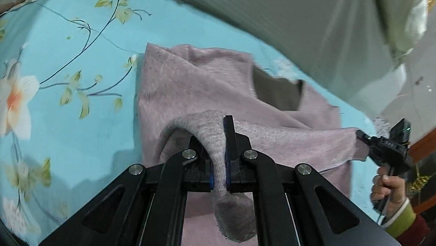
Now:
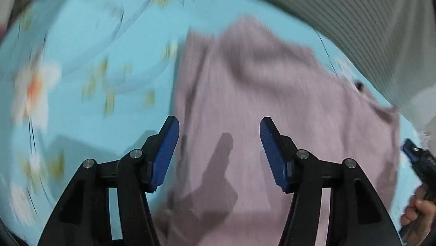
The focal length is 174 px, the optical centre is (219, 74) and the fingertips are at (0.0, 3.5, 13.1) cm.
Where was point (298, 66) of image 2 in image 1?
[241, 71]
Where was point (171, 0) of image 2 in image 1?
[131, 15]
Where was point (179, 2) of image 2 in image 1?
[138, 17]
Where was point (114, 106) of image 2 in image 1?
[89, 112]
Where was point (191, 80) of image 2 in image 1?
[152, 87]
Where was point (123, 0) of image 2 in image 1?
[89, 15]
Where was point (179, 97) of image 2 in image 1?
[142, 103]
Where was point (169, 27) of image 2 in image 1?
[130, 39]
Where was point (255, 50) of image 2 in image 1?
[204, 58]
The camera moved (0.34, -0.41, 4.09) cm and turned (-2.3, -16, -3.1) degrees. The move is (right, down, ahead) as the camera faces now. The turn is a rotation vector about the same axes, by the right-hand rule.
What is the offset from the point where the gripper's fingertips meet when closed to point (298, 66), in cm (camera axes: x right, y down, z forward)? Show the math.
In image 1: (241, 71)
Lens distortion: small
With the camera's turn undone = (241, 71) rotated by (2.3, 16, 3.1) degrees = (294, 66)
Disparity in x = 294 - 298 = -4 px, too small to triangulate
Depth by eye ≈ 19.6 cm
Right of the camera ≈ 9.7 cm
Down from the camera ≈ -1.0 cm
Offset = (right, down, depth) - fingertips = (9.7, -1.0, 19.6) - (0.0, 3.5, 13.1) = (9.7, -4.5, 6.5) cm
Would the fingertips close on that exact spot? no
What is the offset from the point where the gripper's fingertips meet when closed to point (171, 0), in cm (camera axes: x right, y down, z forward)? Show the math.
In image 1: (131, 15)
Lens distortion: too large to triangulate
Depth by eye ≈ 21.4 cm
Right of the camera ≈ -6.4 cm
Down from the camera ≈ -9.9 cm
Offset = (right, down, depth) - fingertips = (-6.4, -9.9, 21.4) - (0.0, 3.5, 13.1) = (-6.4, -13.4, 8.3) cm
Would the fingertips close on that exact spot? no
